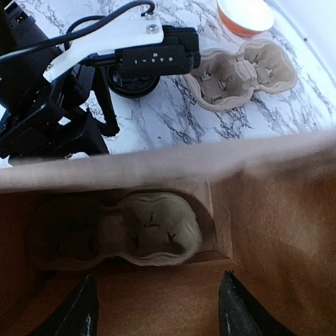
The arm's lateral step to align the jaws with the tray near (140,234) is 1.8 cm to the left.
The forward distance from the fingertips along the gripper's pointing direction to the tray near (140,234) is 15.3 cm.
